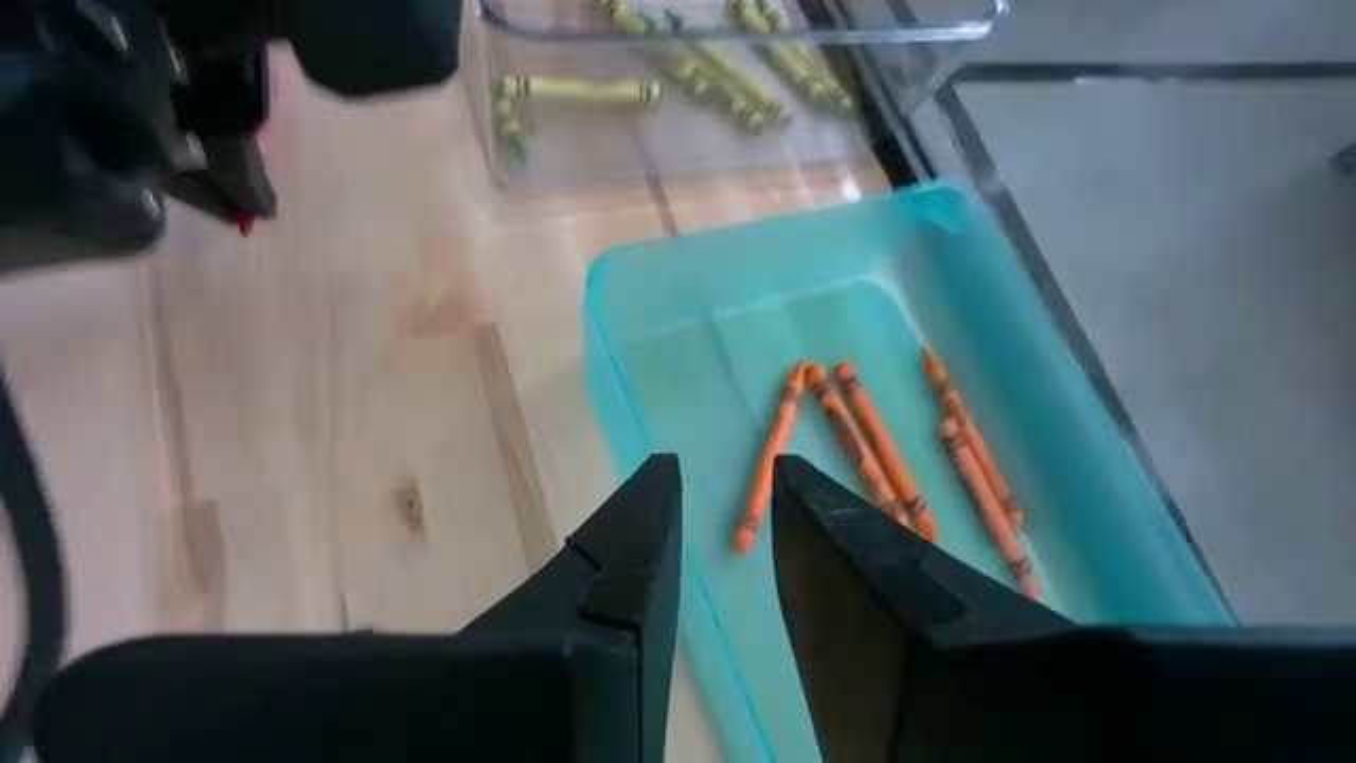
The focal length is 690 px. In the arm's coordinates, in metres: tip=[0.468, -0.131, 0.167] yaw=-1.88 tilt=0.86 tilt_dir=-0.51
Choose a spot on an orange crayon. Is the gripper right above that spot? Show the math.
Orange crayon: pixel (859, 401)
Going straight down, the gripper lands at: (599, 631)
Gap right in the image ~ 0.111 m
Gap up in the image ~ 0.099 m
Image right, in the arm's axes = (cos(yaw), sin(yaw)) = (cos(-1.88), sin(-1.88)) = (-0.304, -0.953)
Image up, in the arm's axes = (-sin(yaw), cos(yaw)) = (0.953, -0.304)
Move = gap right * image right + gap up * image up = 0.111 * (-0.304, -0.953) + 0.099 * (0.953, -0.304) = (0.061, -0.136) m
Goal = tip + move = (0.468, -0.131) + (0.061, -0.136) = (0.529, -0.267) m
Distance to move = sqrt(0.061**2 + (-0.136)**2) = 0.149 m
Lined up (within 0.02 m)? 0.149 >= 0.02, so no
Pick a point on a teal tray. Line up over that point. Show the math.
Teal tray: pixel (859, 282)
Going straight down, the gripper lands at: (599, 631)
Gap right in the image ~ 0.121 m
Gap up in the image ~ 0.167 m
Image right, in the arm's axes = (cos(yaw), sin(yaw)) = (cos(-1.88), sin(-1.88)) = (-0.304, -0.953)
Image up, in the arm's axes = (-sin(yaw), cos(yaw)) = (0.953, -0.304)
Move = gap right * image right + gap up * image up = 0.121 * (-0.304, -0.953) + 0.167 * (0.953, -0.304) = (0.122, -0.166) m
Goal = tip + move = (0.468, -0.131) + (0.122, -0.166) = (0.590, -0.297) m
Distance to move = sqrt(0.122**2 + (-0.166)**2) = 0.206 m
Lined up before moving (within 0.02 m)? 0.206 >= 0.02, so no
